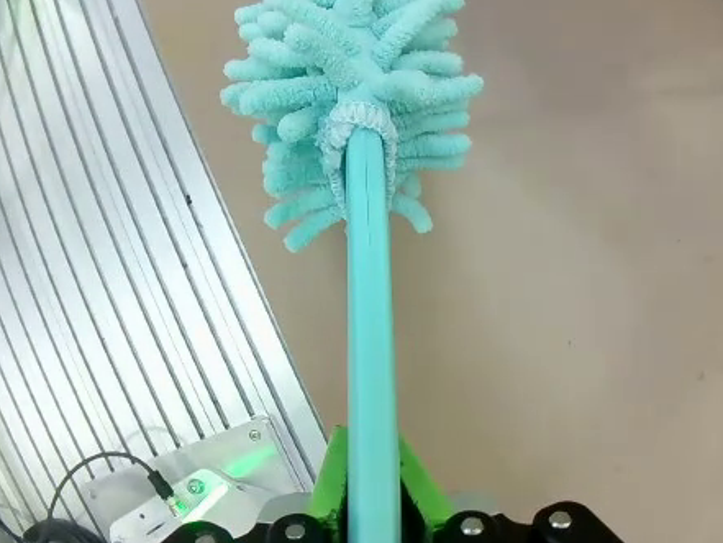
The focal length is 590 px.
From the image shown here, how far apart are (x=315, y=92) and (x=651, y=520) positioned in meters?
0.407

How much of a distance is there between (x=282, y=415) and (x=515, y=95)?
1.163 ft

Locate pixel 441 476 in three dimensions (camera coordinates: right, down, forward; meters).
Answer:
(0.058, 0.144, 0.399)

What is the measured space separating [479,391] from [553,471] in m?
0.083

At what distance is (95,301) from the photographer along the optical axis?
0.561m

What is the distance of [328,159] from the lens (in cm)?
14.7

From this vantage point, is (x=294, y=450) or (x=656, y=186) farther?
(x=294, y=450)

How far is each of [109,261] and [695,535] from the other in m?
0.587

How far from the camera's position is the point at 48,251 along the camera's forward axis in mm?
564

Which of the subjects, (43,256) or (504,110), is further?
(43,256)

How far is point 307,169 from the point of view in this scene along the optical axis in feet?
0.539

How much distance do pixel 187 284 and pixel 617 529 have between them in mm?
433

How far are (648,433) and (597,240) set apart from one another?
145 mm

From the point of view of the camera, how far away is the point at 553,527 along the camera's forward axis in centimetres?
10.2

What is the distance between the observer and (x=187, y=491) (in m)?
0.531

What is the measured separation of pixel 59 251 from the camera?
562 mm

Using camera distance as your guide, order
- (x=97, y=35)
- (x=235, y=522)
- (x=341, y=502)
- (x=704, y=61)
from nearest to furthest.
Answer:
(x=341, y=502), (x=704, y=61), (x=235, y=522), (x=97, y=35)

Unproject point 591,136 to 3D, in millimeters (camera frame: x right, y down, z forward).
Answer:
(155, -91, 373)

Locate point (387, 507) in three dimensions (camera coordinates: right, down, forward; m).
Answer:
(0.005, 0.045, 0.108)

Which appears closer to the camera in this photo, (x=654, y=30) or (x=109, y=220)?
(x=654, y=30)

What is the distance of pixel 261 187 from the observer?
397 mm

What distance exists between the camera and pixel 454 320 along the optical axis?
0.391 metres

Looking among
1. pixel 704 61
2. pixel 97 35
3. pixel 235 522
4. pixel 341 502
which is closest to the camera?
pixel 341 502
